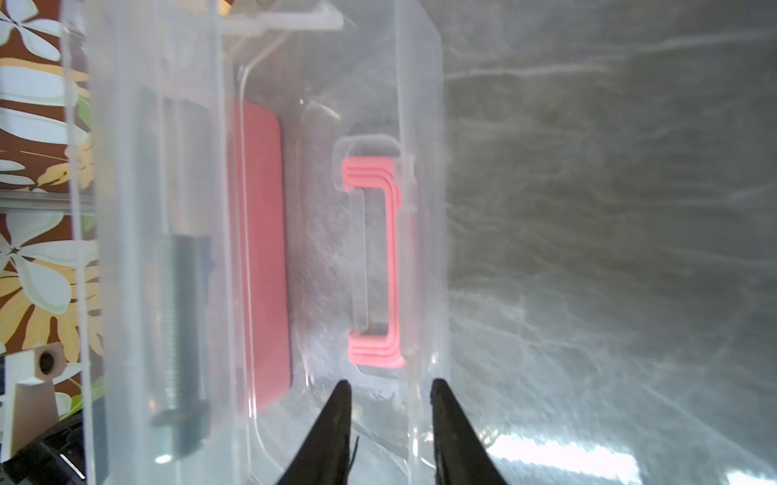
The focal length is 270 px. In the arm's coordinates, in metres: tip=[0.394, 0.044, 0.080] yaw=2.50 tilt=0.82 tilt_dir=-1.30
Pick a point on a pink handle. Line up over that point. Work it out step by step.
Pink handle: pixel (368, 172)
Where the gripper would land: (467, 340)
Offset right in the image ≈ -0.067 m
Offset up in the image ≈ 0.093 m
Image right, in the arm's axes = (cos(yaw), sin(yaw)) = (cos(2.50), sin(2.50)) = (-0.801, 0.598)
Image up, in the arm's axes = (-sin(yaw), cos(yaw)) = (-0.598, -0.801)
Move = offset right × image right + offset up × image up = -0.067 × (-0.801, 0.598) + 0.093 × (-0.598, -0.801) = (-0.002, -0.115) m
Goal = tip + move = (0.394, 0.044) + (-0.002, -0.115) = (0.392, -0.071) m
Distance to move = √((-0.002)² + (-0.115)²) = 0.115 m
Lined up before moving (within 0.02 m)? 0.115 ≥ 0.02, so no
